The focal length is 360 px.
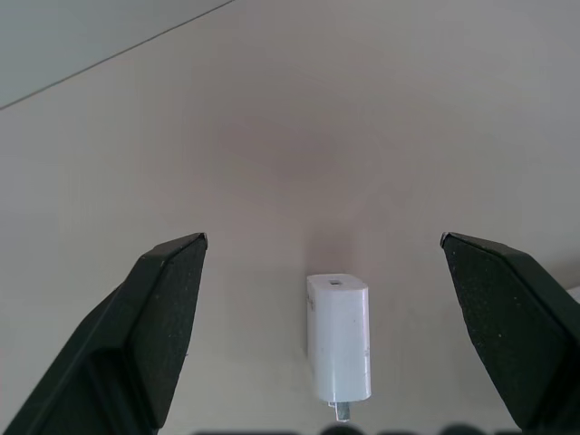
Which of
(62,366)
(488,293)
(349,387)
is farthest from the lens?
(349,387)

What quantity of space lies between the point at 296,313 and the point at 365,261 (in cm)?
4.1

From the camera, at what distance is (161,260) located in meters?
0.07

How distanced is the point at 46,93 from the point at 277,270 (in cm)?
15.6

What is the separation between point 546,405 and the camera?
6.3cm

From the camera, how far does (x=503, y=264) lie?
7.4 centimetres

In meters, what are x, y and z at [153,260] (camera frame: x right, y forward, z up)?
(-0.029, 0.075, -0.009)

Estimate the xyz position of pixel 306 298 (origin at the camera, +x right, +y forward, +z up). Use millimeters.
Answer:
(8, 172, -38)

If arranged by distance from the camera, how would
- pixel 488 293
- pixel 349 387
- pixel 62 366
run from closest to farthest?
pixel 62 366
pixel 488 293
pixel 349 387

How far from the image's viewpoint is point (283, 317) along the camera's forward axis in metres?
0.17

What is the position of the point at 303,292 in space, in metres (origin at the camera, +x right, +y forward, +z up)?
(0.006, 0.172, -0.035)

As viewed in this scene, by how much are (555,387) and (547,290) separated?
1.7 cm

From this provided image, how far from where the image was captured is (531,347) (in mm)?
66

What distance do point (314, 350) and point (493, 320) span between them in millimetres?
93

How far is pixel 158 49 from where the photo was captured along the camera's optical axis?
0.627 feet

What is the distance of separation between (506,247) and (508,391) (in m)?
0.03

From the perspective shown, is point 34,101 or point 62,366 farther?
point 34,101

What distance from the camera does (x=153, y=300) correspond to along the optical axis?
6.6cm

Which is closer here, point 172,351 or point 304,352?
point 172,351

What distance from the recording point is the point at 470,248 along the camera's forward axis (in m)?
0.09

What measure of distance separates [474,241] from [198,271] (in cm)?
7.3

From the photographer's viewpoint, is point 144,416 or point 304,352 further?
point 304,352

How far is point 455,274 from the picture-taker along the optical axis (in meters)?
0.10
